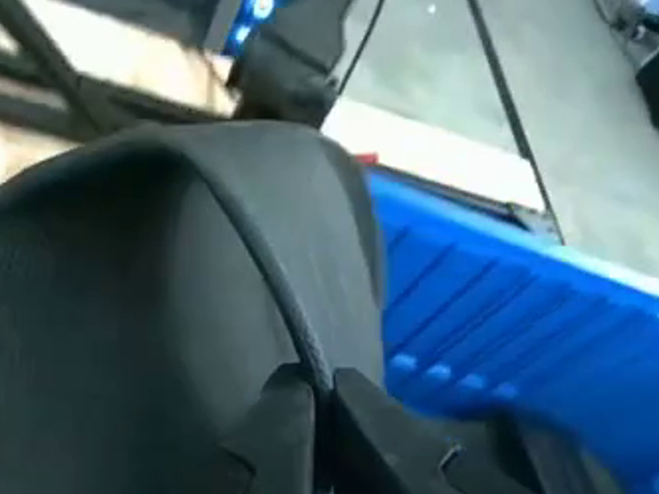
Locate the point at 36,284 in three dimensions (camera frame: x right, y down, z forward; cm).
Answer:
(-6.5, 0.8, 13.8)

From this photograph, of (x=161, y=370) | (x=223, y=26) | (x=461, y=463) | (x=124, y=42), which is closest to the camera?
(x=461, y=463)

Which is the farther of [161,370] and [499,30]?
[499,30]

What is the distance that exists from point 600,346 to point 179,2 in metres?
1.701

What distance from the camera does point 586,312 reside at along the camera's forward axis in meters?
0.456

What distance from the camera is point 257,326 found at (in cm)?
14.8

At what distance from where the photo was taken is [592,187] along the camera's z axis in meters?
2.808

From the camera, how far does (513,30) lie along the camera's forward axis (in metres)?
3.397

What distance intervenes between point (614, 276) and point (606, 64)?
11.833ft

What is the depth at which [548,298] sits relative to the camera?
1.459ft

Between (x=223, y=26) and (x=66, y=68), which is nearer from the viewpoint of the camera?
(x=66, y=68)

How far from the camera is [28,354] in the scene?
0.139 m

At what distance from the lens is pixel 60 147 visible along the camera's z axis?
550mm

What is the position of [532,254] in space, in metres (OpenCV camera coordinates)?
(0.126, 0.005, 0.419)

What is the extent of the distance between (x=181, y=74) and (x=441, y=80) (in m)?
2.219

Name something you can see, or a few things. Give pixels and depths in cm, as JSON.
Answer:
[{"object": "dark foam strap", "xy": [38, 344], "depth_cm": 14.0}]

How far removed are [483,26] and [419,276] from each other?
10.026 feet

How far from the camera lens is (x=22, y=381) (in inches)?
5.44
